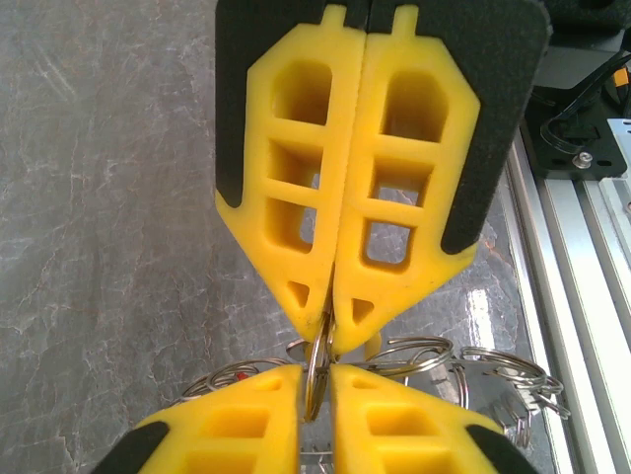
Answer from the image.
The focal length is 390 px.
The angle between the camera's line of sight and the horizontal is 58 degrees.
